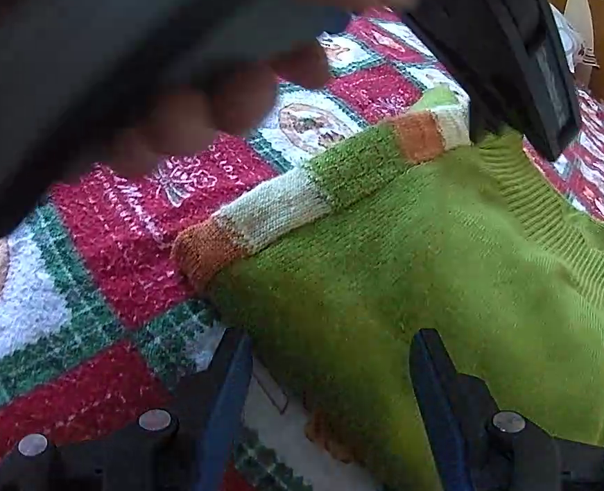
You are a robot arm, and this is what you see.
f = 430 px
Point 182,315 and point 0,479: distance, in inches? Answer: Roughly 3.1 in.
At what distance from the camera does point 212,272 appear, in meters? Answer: Maybe 0.132 m.
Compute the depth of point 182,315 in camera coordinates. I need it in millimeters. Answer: 129 mm from the camera.
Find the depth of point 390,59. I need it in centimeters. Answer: 35.1 cm, roughly.
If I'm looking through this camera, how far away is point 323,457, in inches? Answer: Estimated at 4.6 in.
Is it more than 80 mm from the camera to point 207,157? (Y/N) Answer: Y.
